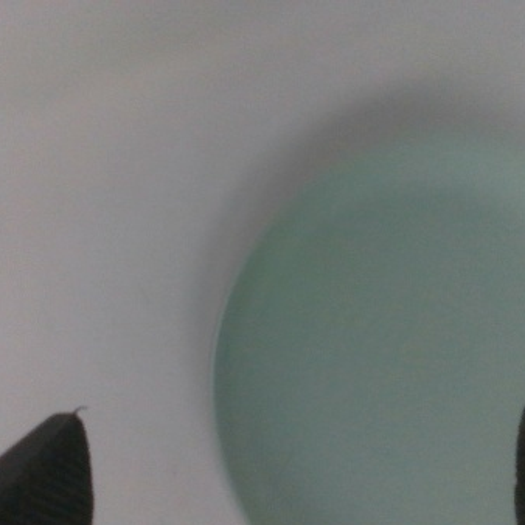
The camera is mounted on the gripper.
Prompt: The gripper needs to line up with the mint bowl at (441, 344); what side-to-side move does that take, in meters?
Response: right 0.062 m

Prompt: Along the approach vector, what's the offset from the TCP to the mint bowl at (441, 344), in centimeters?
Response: around 15.6 cm

